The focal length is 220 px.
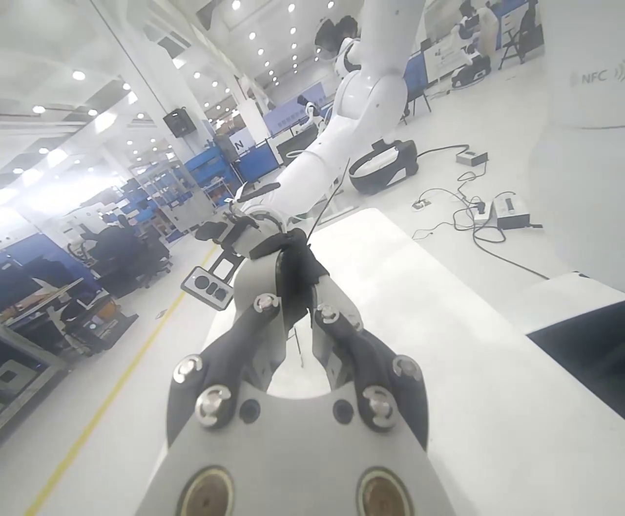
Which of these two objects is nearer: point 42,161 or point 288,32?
point 42,161

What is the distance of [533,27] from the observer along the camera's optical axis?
3526mm

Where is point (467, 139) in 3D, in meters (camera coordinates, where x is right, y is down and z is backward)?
(1.869, -1.306, -2.442)

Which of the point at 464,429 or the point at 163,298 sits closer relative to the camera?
the point at 464,429

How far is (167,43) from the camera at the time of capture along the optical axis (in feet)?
15.391

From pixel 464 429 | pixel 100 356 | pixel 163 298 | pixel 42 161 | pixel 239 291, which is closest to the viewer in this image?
pixel 239 291

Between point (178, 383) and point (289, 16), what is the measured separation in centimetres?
750.2

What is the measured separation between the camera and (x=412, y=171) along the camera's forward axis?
7.679 ft

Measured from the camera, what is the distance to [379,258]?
1.726 ft

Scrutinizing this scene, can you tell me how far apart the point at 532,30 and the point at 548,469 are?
245.83 inches

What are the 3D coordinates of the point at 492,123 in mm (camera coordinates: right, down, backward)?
(2175, -1505, -2471)

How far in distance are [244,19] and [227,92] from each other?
1495 mm

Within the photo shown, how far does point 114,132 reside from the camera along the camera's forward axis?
16.509 ft

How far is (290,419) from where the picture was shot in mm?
59

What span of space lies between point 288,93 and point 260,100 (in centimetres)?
78.4

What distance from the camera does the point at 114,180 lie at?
17.074 ft

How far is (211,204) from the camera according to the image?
5.050m
